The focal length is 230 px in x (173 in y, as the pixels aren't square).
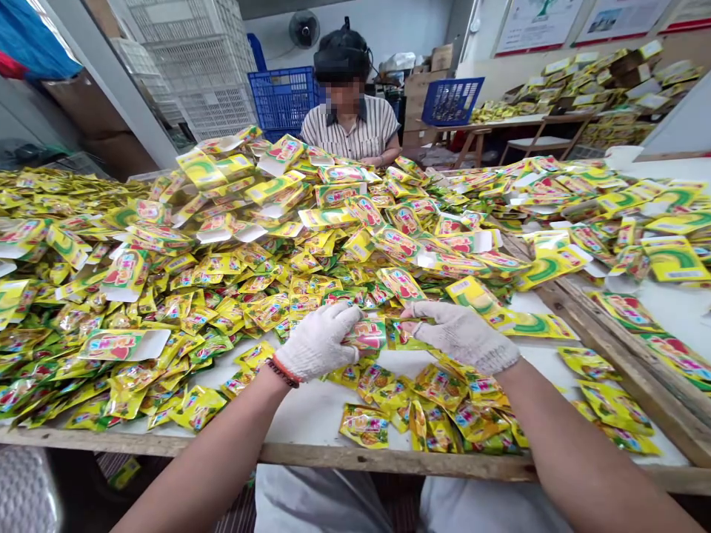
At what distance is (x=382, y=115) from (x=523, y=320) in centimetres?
117.3

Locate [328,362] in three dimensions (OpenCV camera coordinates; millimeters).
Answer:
(-33, 155, 280)

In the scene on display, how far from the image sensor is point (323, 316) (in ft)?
1.030

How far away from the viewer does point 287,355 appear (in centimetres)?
27.8

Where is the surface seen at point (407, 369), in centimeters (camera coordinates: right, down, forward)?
(7.5, 20.5, 35.8)

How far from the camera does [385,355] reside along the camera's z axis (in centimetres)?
38.0

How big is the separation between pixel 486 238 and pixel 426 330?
34.0 cm

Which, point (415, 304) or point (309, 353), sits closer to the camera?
point (309, 353)

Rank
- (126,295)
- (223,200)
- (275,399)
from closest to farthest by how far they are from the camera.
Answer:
1. (275,399)
2. (126,295)
3. (223,200)

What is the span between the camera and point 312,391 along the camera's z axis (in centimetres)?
32.7

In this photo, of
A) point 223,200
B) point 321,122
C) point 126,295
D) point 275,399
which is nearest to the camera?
point 275,399

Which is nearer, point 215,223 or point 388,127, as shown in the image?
point 215,223

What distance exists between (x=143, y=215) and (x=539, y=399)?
70.5cm

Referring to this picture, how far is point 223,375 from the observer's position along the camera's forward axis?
13.48 inches

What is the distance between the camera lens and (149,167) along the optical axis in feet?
8.422

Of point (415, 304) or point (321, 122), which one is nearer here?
point (415, 304)

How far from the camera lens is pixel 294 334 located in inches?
12.08

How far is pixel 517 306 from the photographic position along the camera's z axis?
0.456 metres

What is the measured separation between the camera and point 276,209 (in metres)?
0.450

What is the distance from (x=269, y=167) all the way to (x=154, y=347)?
48.2 cm

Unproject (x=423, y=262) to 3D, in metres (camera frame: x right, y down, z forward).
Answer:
(0.126, -0.011, 0.464)

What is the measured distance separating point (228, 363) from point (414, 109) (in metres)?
4.568

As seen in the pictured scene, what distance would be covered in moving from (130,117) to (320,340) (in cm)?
253.9
